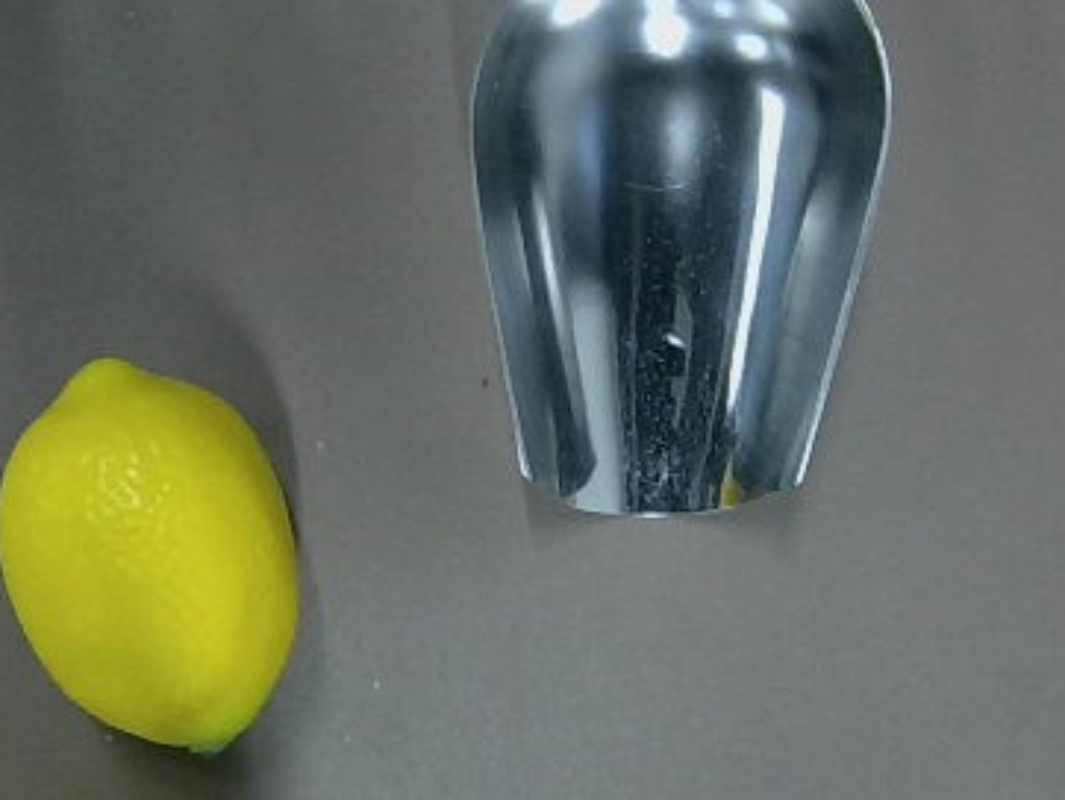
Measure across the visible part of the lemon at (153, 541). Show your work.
True size ≈ 7.7 cm
Edge pixels: (96, 715), (204, 388)
Apparent size = √((204 − 96)² + (715 − 388)²) = 344 px
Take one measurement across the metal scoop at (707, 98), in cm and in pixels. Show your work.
True size ≈ 9.5 cm
Edge pixels: (475, 98), (887, 98)
Apparent size = 887 − 475 = 412 px
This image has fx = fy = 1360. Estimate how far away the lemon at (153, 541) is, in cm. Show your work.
Depth = focal length × true size ÷ apparent size = 1360 × 7.7 ÷ 344 = 30.4 cm
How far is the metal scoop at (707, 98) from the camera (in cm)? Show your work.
Depth = focal length × true size ÷ apparent size = 1360 × 9.5 ÷ 412 = 31.4 cm
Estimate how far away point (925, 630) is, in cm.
36.2
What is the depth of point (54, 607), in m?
0.29
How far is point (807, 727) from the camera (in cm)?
36.3
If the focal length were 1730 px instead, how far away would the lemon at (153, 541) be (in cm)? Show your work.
Depth = focal length × true size ÷ apparent size = 1730 × 7.7 ÷ 344 = 38.7 cm
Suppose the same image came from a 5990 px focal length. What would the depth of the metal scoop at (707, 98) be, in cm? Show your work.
Depth = focal length × true size ÷ apparent size = 5990 × 9.5 ÷ 412 = 138.1 cm
